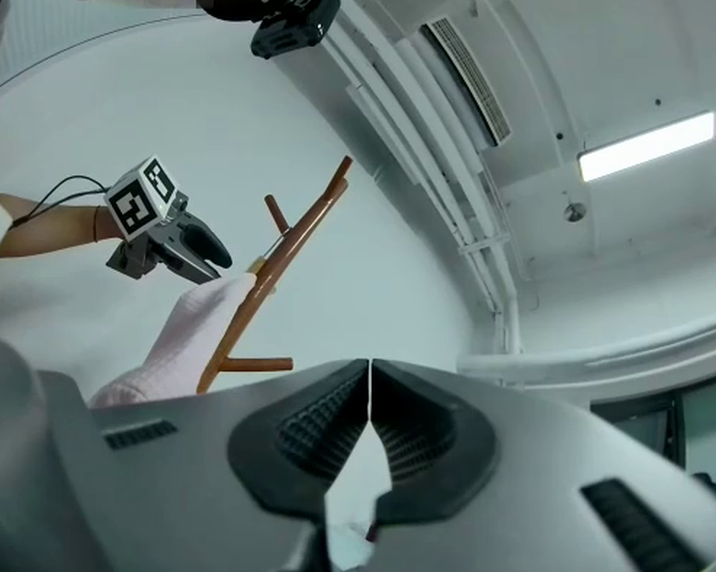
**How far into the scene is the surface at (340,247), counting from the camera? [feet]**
3.4 ft

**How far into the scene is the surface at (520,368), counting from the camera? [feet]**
4.2 ft

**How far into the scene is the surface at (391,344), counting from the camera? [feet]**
3.8 ft

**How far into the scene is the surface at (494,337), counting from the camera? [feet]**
5.4 ft

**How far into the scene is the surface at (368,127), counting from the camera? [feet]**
4.1 ft

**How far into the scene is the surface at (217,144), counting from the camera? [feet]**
2.3 ft

